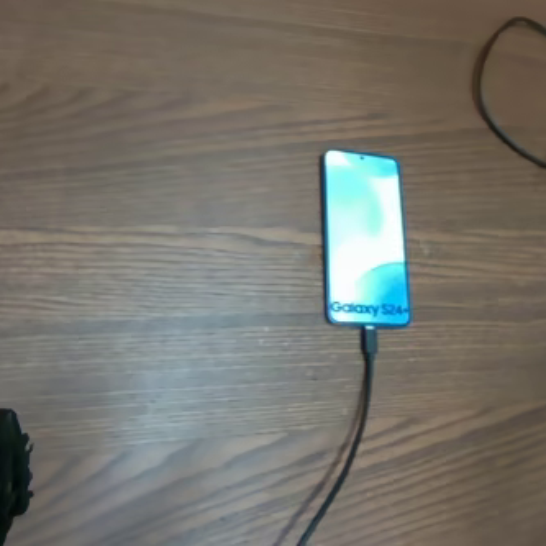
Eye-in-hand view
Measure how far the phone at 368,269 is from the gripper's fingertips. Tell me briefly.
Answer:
Something like 14.5 inches.
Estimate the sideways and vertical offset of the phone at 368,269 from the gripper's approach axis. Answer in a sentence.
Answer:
The gripper should go 2.7 inches right and 5.6 inches down.
